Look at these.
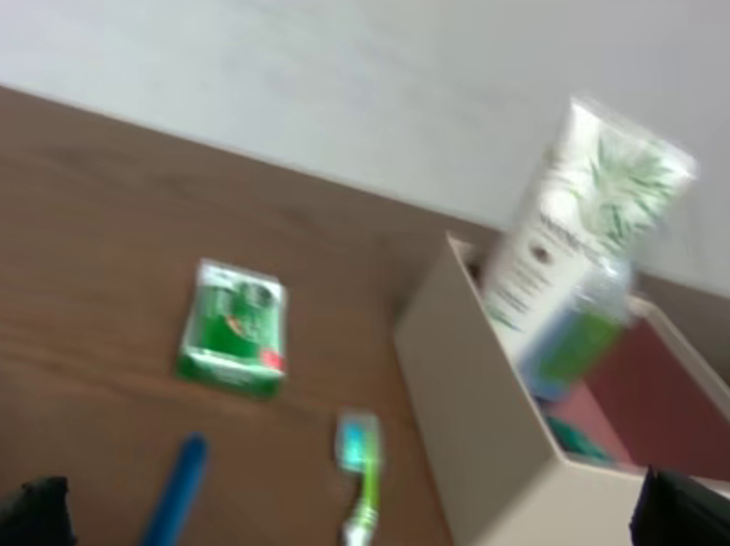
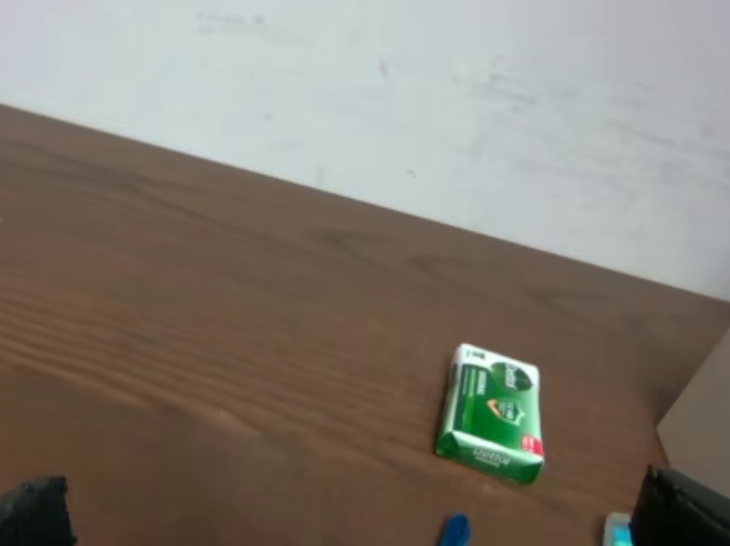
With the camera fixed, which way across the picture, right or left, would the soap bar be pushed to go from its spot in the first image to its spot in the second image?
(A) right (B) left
A
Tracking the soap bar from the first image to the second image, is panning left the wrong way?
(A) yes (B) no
A
